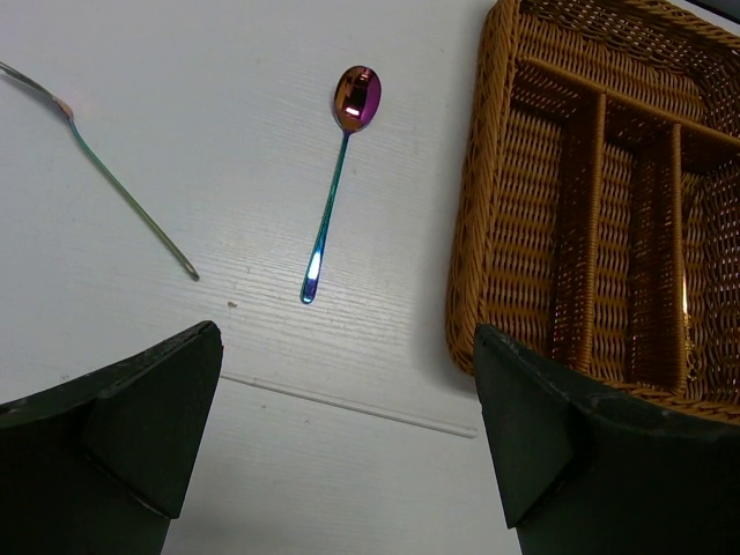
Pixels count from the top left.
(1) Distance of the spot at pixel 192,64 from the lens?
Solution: It's about 376 mm away.
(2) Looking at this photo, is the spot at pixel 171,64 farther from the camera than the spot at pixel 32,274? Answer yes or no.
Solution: Yes.
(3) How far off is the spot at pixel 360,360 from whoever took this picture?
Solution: Roughly 361 mm.
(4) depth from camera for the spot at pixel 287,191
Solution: 374 mm, roughly.
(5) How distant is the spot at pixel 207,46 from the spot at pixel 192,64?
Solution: I'd say 22 mm.
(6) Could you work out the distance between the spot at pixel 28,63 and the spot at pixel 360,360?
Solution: Somewhere around 343 mm.
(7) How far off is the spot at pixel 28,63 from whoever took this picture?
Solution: The camera is 344 mm from the spot at pixel 28,63.
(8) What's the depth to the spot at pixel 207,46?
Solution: 383 mm.
